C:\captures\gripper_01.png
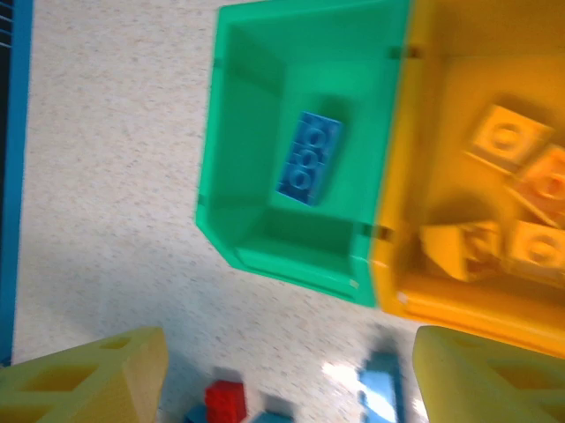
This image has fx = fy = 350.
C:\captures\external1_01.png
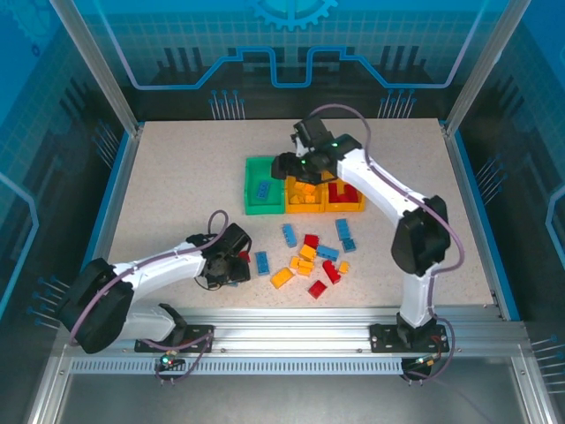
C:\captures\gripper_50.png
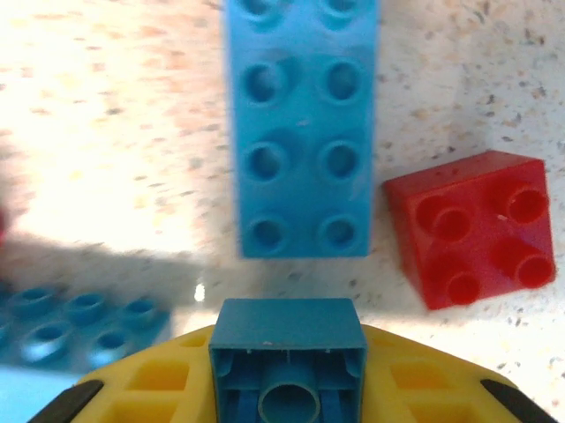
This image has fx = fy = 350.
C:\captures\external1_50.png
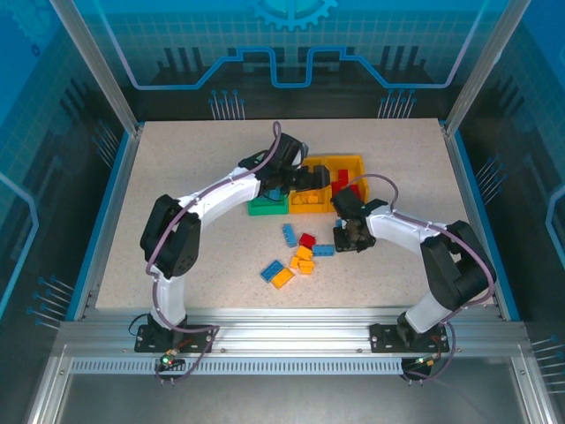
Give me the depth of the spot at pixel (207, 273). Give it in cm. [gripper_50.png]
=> 10.6
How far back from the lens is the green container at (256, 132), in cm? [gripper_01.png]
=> 26.1
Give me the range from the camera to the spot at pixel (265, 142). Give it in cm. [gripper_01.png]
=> 27.3
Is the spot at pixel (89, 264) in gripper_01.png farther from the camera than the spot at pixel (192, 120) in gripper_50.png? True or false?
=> True.
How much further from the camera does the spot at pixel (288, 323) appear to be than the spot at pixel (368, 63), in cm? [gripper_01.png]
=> 4.4
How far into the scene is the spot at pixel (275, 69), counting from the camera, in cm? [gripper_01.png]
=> 26.5
